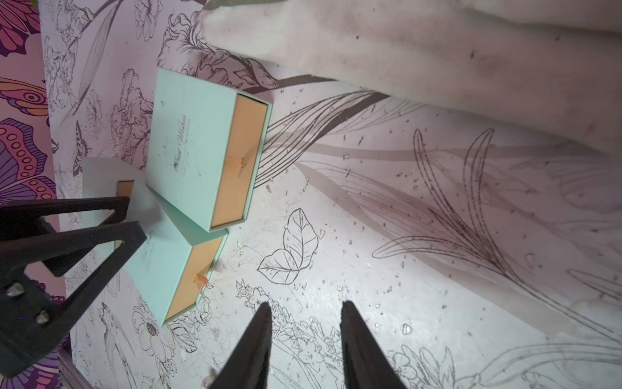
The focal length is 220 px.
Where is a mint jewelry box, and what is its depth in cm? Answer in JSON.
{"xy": [210, 120], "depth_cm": 14.5}
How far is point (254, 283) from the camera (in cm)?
18.5
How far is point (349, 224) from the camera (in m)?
0.140
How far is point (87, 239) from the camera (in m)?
0.140
